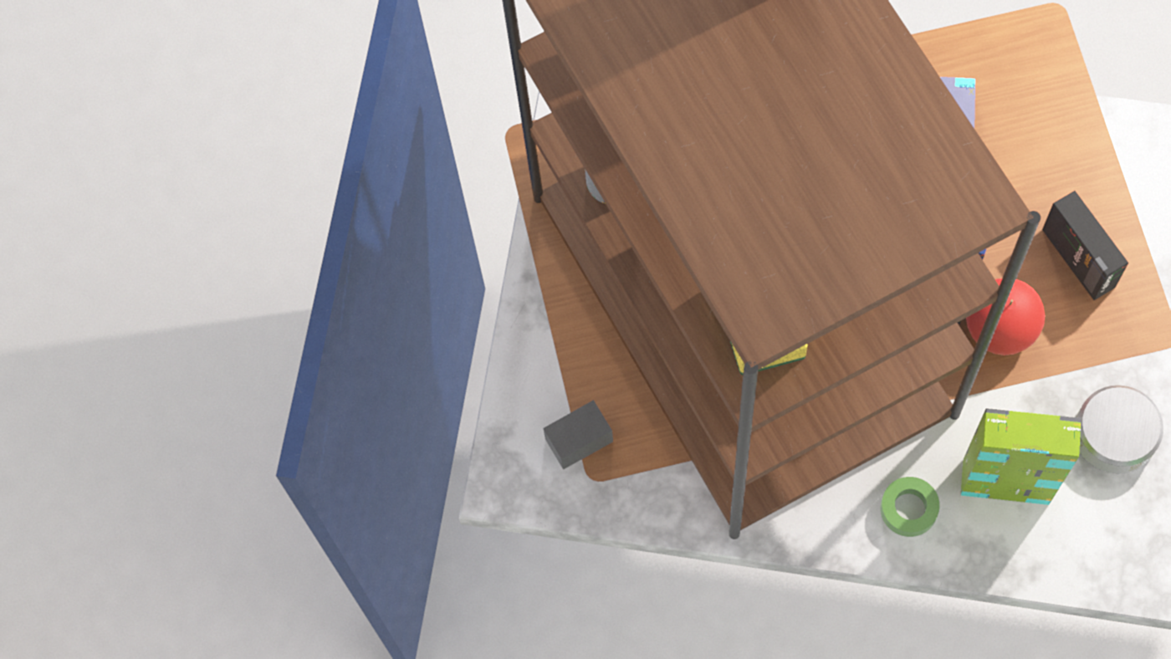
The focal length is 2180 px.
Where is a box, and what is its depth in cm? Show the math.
Pixel: (1020, 456)
Opposite edges: (967, 451), (1075, 462)
Apparent span = √((1075 − 967)² + (462 − 451)²) = 109 px
Actual span ≈ 10.8 cm
Depth = focal length × actual span / apparent span = 2180 × 10.8 / 109 = 216.0 cm
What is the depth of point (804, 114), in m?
1.764
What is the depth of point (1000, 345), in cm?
219.2
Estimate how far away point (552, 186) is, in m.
2.306
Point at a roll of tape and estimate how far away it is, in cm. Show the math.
Pixel: (914, 489)
Opposite edges: (900, 535), (919, 478)
Apparent span = √((919 − 900)² + (535 − 478)²) = 60 px
Actual span ≈ 6.1 cm
Depth = focal length × actual span / apparent span = 2180 × 6.1 / 60 = 221.6 cm
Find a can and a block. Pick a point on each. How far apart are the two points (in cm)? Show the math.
Can: pixel (1119, 429), depth ≈ 217.3 cm
Block: pixel (578, 434), depth ≈ 218.9 cm
Difference across the image ≈ 54.0 cm
Depth difference = 218.9 − 217.3 = 1.6 cm
Total distance = √(difference across the image² + depth difference²) = √(54.0² + 1.6²) = 54.0 cm
